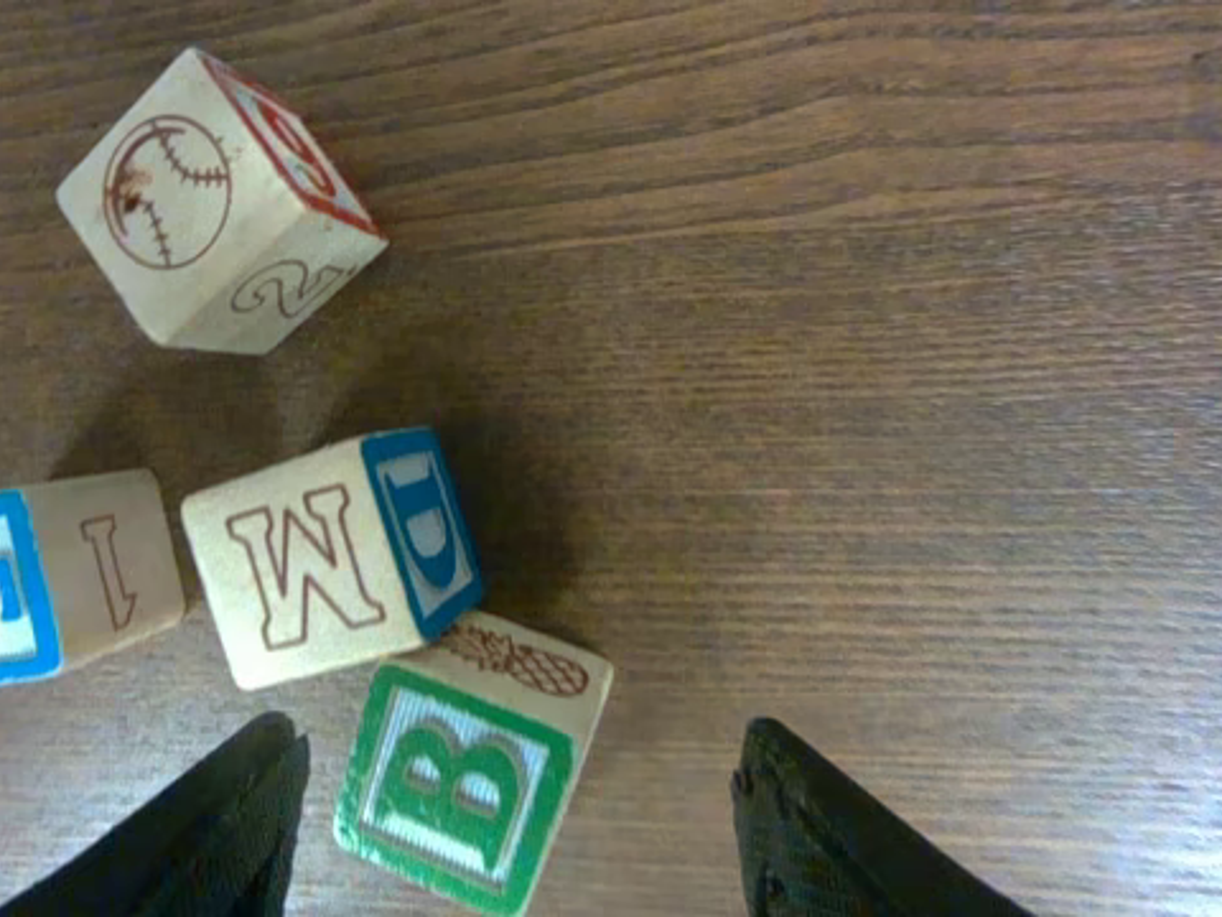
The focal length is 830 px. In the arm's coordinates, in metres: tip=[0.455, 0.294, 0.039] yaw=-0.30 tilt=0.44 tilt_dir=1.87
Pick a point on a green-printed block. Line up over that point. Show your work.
Green-printed block: at (462, 765)
Spot straight below the gripper: (548, 704)
Gap right in the image ~ -0.011 m
Gap up in the image ~ -0.009 m
Image right, in the arm's axes = (cos(yaw), sin(yaw)) = (cos(-0.30), sin(-0.30)) = (0.955, -0.296)
Image up, in the arm's axes = (-sin(yaw), cos(yaw)) = (0.296, 0.955)
Move = gap right * image right + gap up * image up = -0.011 * (0.955, -0.296) + (-0.009) * (0.296, 0.955) = (-0.013, -0.005) m
Goal = tip + move = (0.455, 0.294) + (-0.013, -0.005) = (0.442, 0.289) m
Distance to move = sqrt((-0.013)**2 + (-0.005)**2) = 0.014 m
Already lined up (within 0.02 m)? 0.014 < 0.02, so yes
